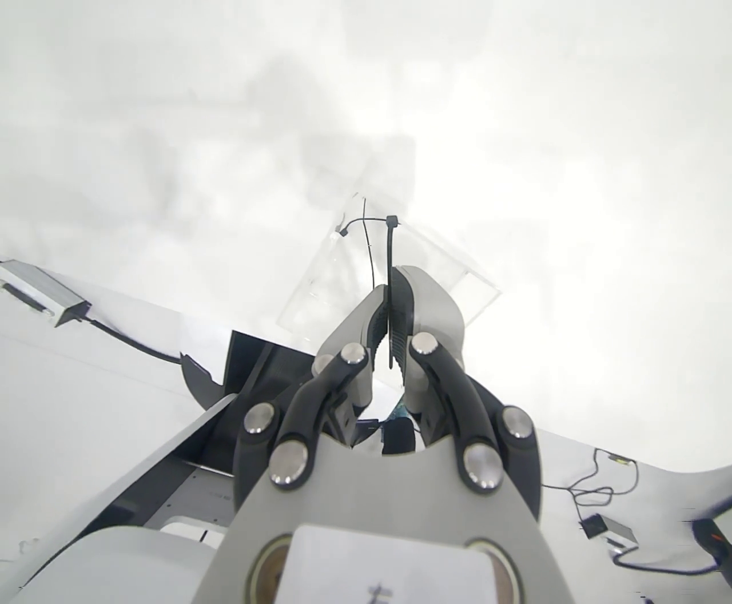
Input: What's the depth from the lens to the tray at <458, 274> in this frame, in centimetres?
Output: 17.9
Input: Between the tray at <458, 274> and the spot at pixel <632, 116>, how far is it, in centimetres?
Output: 12.4
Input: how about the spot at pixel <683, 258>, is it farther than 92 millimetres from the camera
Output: yes
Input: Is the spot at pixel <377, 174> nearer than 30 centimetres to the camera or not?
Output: yes
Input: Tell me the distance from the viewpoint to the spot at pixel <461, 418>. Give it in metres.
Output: 0.066
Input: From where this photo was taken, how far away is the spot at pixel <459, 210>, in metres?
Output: 0.161
